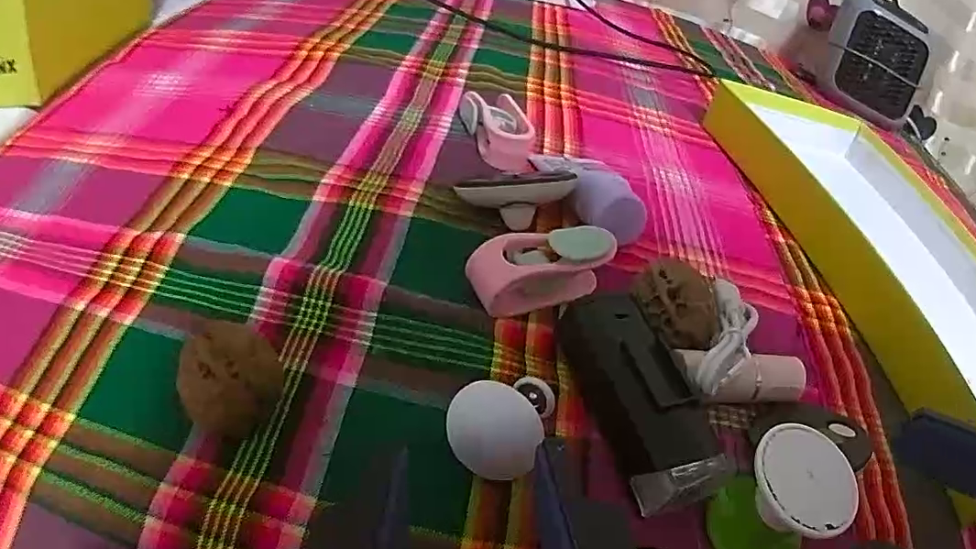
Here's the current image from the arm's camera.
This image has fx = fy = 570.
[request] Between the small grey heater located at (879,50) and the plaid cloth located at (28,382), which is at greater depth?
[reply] small grey heater
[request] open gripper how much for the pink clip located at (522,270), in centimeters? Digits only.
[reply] 2.5
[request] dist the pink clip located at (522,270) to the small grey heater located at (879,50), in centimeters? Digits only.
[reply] 53.2
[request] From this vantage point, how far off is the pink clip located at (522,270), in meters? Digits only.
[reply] 0.171
